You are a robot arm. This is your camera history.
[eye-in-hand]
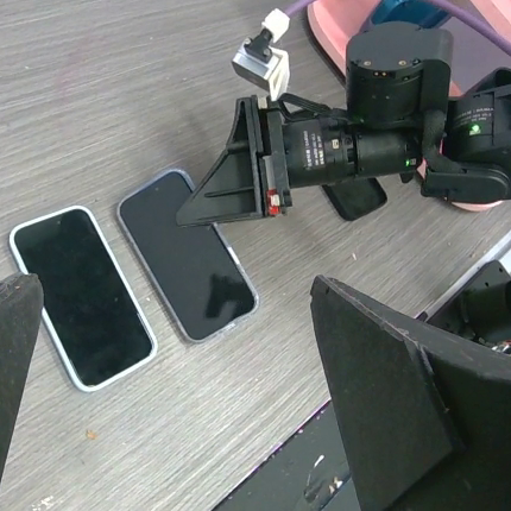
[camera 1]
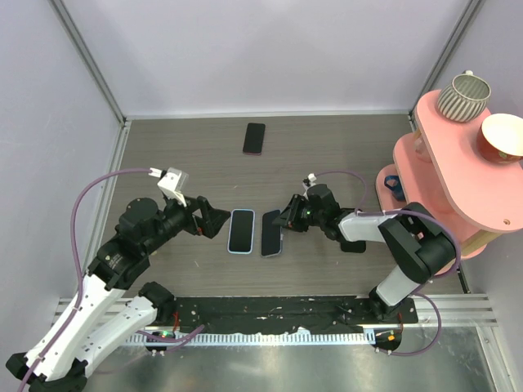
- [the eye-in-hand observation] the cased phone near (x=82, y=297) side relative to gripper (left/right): left
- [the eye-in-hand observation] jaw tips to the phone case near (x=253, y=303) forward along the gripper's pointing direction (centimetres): 14.9
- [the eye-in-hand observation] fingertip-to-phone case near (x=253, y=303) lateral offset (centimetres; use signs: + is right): 6.9
